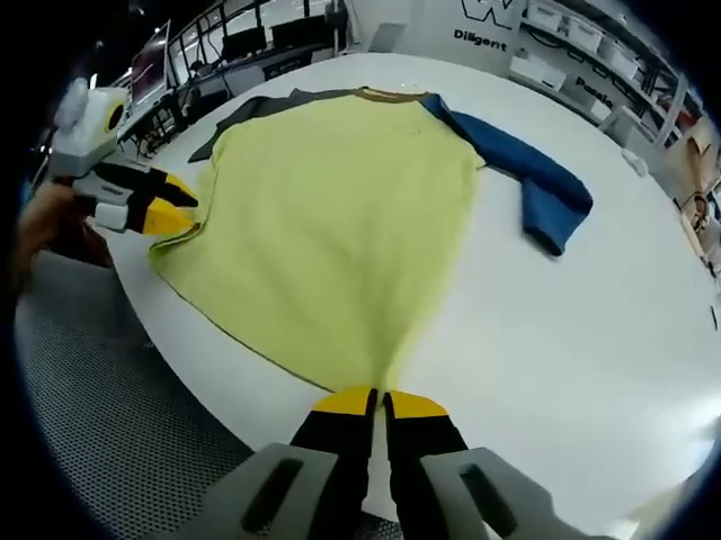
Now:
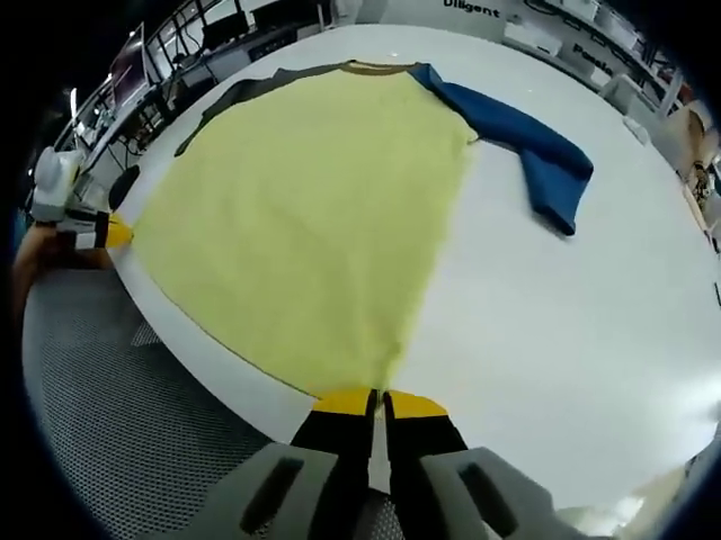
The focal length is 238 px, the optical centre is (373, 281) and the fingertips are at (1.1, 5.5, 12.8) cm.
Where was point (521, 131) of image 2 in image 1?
[525, 161]
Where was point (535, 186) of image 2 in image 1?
[534, 213]
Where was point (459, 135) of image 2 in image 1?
[468, 161]
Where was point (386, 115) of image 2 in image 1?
[398, 140]
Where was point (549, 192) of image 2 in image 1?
[546, 220]
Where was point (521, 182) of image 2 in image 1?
[521, 209]
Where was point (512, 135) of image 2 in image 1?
[516, 165]
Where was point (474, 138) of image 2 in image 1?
[481, 165]
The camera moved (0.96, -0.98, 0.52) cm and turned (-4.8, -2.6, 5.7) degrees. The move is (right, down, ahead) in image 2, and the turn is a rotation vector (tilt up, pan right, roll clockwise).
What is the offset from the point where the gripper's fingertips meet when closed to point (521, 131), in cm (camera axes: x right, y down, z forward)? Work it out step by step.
Same point in image 1: (525, 161)
Lens distortion: too large to triangulate
Depth by eye ≈ 18.2 cm
Right of the camera ≈ 16.0 cm
Down from the camera ≈ -16.4 cm
Offset = (right, down, depth) - fingertips = (16.0, -16.4, 18.2) - (1.1, 5.5, 12.8) = (14.9, -21.9, 5.4) cm
Between the fingers? no
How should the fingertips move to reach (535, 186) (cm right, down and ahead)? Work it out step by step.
Same point in image 1: (534, 213)
Lens distortion: too large to triangulate
Depth by eye ≈ 16.9 cm
Right of the camera ≈ 14.9 cm
Down from the camera ≈ -8.8 cm
Offset = (right, down, depth) - fingertips = (14.9, -8.8, 16.9) - (1.1, 5.5, 12.8) = (13.8, -14.3, 4.1) cm
Between the fingers? no
